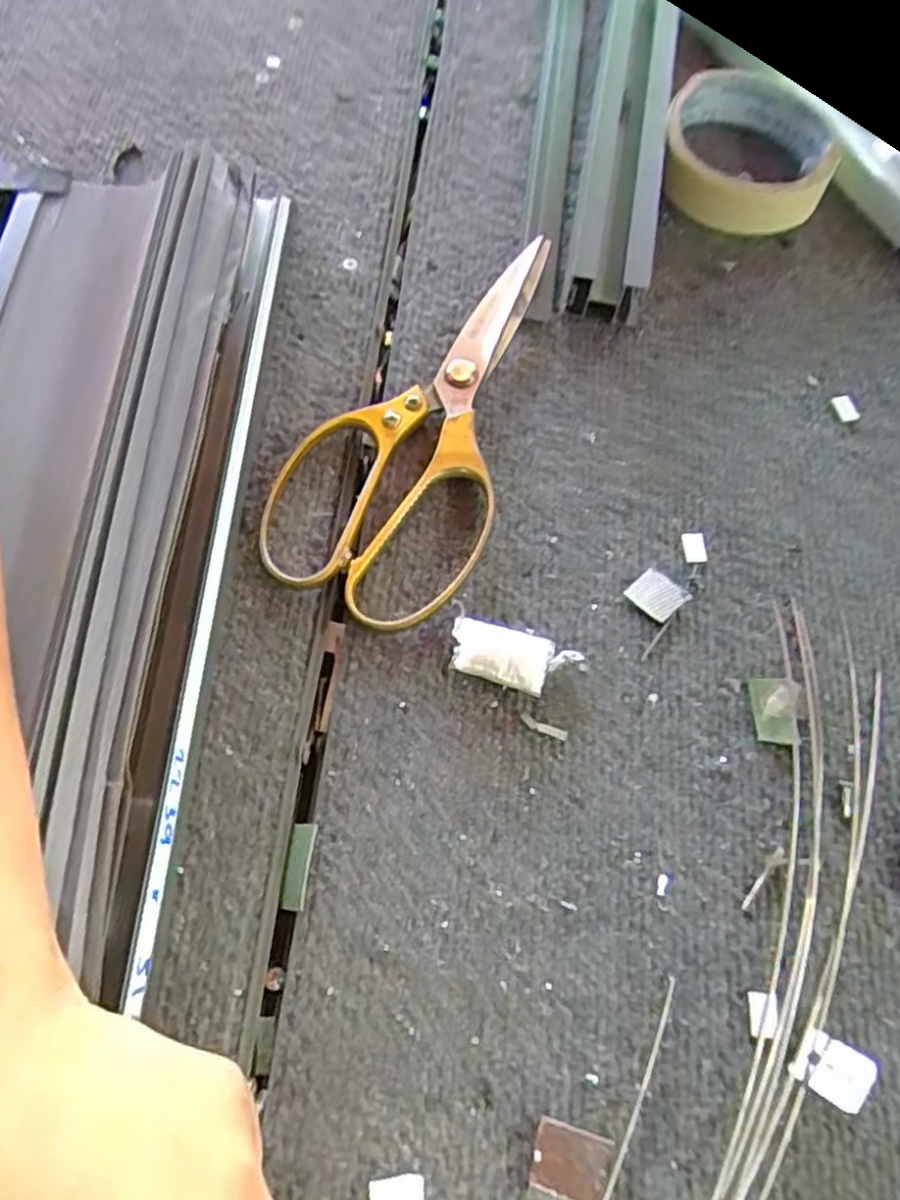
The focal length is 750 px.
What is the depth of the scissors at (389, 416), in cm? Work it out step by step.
Edges: (549, 238), (352, 620)
Real size parallel to the image plane ≈ 17.8 cm
Size in the image = √((549 − 352)² + (620 − 238)²) = 430 px
Depth = focal length × real size / size in the image = 750 × 17.8 / 430 = 31.0 cm
